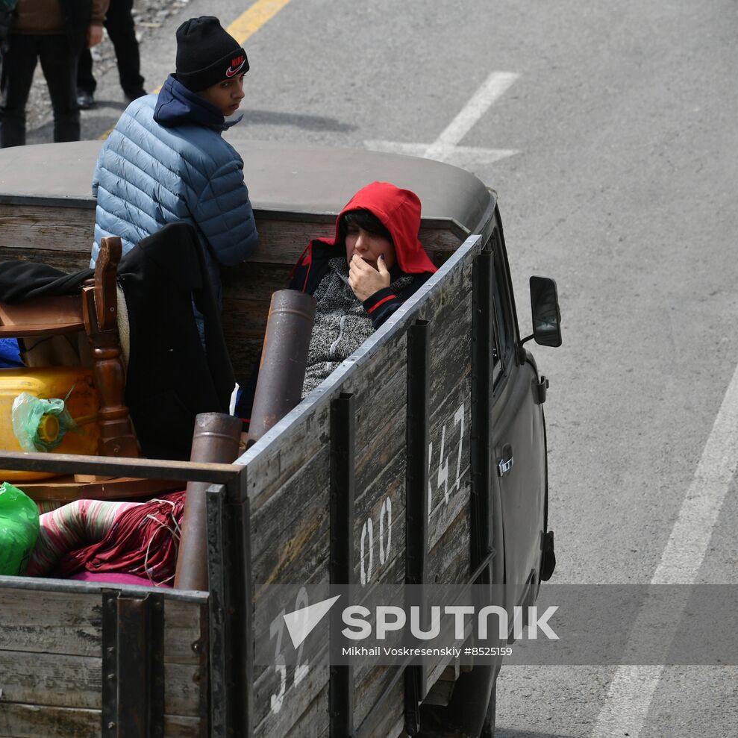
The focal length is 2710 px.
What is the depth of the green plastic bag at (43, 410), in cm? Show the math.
Edges: (11, 422), (77, 422)
Physical size ≈ 19.1 cm
Size in the image = 77 − 11 = 66 px
Distance from the camera = focal length × physical size / size in the image = 2710 × 19.1 / 66 = 784.3 cm
